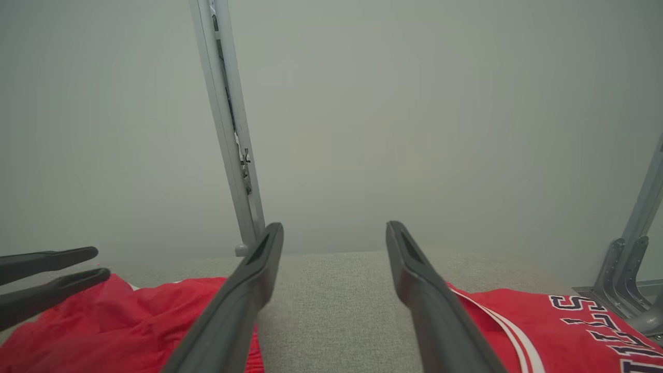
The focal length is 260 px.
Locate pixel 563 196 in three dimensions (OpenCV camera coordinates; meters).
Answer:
(0.572, -0.028, 0.613)

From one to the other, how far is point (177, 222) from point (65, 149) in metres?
0.324

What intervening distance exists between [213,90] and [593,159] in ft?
2.917

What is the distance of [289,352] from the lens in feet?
0.768

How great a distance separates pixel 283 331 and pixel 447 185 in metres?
0.524

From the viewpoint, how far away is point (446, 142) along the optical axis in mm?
584

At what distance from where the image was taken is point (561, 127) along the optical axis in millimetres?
555

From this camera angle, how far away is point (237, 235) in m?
0.695

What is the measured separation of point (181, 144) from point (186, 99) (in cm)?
10.7

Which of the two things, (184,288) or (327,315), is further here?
(327,315)

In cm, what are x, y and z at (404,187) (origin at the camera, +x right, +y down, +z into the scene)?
(17.9, -5.0, 62.9)

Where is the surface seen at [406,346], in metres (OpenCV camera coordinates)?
(0.071, 0.131, 0.237)

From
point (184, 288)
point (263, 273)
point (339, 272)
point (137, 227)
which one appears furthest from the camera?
point (137, 227)

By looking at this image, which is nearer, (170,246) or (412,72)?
(412,72)

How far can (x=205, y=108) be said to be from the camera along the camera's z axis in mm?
574

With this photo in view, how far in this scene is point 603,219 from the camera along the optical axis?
0.629m

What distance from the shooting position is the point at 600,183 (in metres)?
0.596

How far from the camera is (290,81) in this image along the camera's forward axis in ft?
1.812

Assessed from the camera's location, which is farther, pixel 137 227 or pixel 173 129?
pixel 137 227

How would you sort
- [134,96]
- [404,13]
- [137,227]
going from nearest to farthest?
1. [404,13]
2. [134,96]
3. [137,227]

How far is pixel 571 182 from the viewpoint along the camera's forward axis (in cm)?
59.8

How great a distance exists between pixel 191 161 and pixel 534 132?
2.632ft

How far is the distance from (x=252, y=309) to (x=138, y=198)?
2.500 ft
